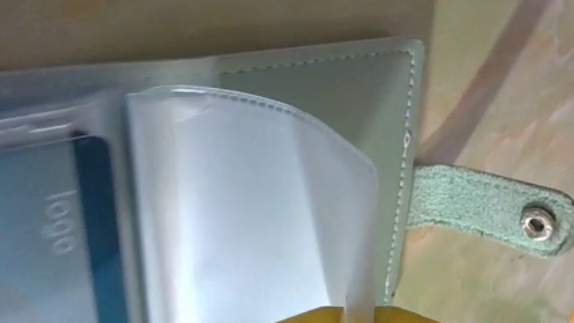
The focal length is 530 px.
Relative to where the gripper currently aims, the blue credit card near (12, 268) lies 0.056 m left and 0.011 m up.
